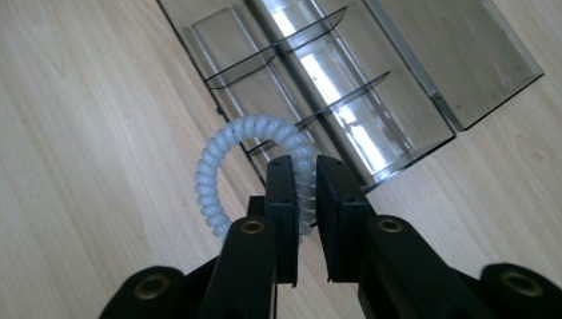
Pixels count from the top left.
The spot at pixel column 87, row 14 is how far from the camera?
about 22.8 cm
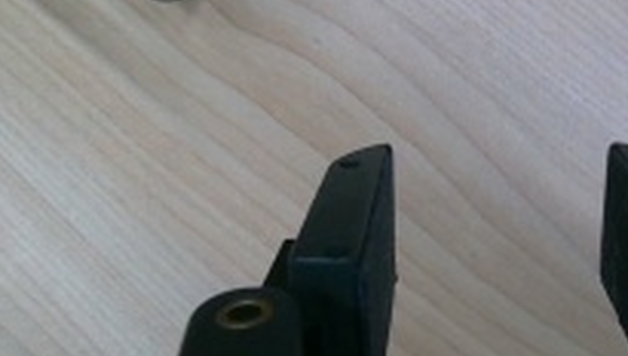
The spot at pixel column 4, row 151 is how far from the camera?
about 19.9 cm
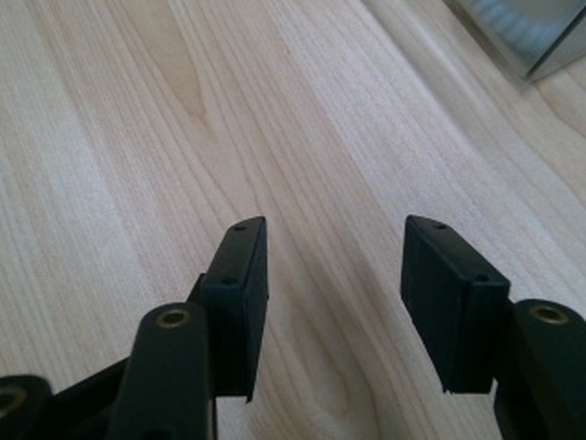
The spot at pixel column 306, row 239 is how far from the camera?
about 12.7 cm
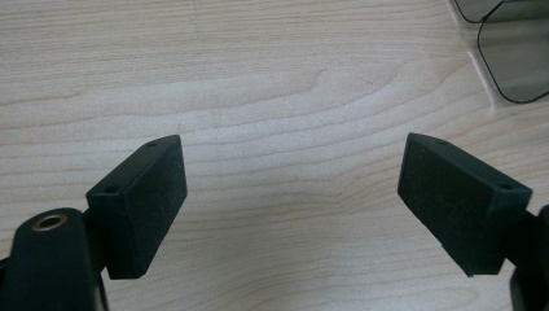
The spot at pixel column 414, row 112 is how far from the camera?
about 16.7 cm
